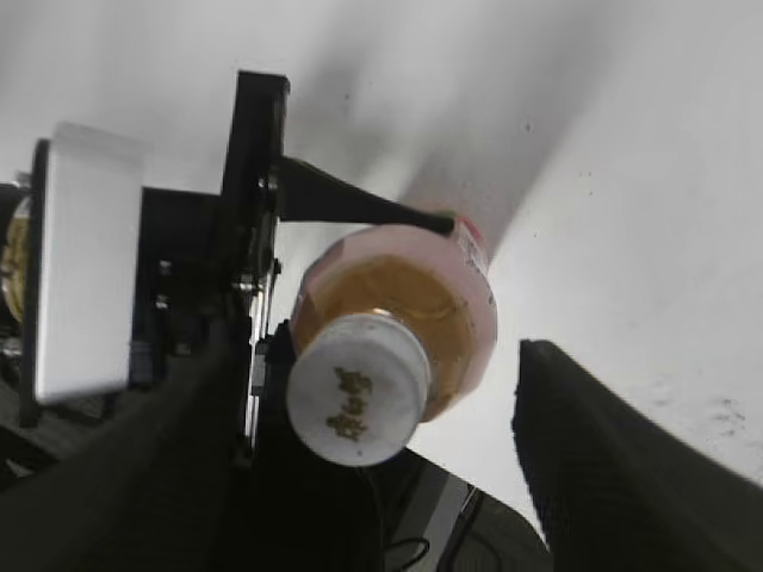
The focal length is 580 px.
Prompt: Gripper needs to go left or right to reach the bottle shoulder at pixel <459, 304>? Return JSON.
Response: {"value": "right"}

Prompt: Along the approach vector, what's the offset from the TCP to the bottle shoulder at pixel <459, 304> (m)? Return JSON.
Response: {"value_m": 0.041}

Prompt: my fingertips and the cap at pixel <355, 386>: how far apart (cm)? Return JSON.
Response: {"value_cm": 0.5}

